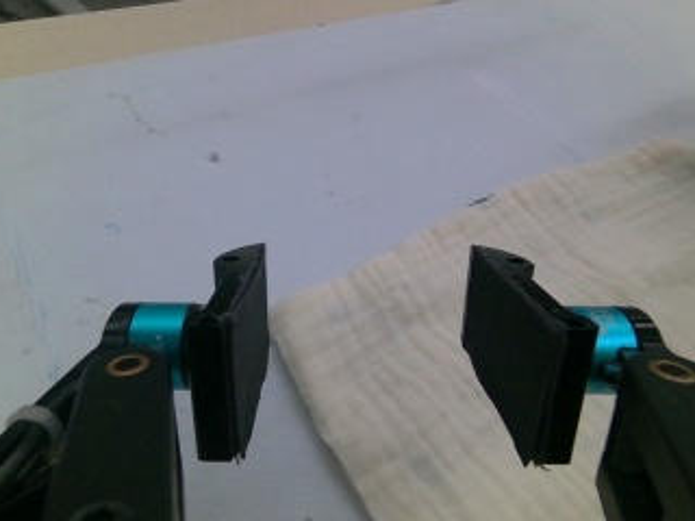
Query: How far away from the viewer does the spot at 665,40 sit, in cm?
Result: I'd say 40.6 cm.
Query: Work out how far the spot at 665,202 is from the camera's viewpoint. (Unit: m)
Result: I'd say 0.270 m.
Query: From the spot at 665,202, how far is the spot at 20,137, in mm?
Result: roughly 333 mm
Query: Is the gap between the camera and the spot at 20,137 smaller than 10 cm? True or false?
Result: false
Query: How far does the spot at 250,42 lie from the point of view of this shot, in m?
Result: Its depth is about 0.288 m.
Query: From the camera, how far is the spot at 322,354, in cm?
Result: It's about 17.3 cm away.
